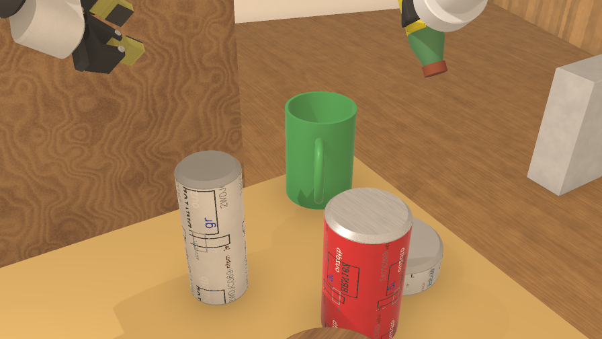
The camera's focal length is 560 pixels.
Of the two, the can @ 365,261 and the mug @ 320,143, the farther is the mug.
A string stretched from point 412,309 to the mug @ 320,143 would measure 18 centimetres.
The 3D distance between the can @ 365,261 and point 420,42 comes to 39 centimetres.
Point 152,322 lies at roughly 48 centimetres from the camera.
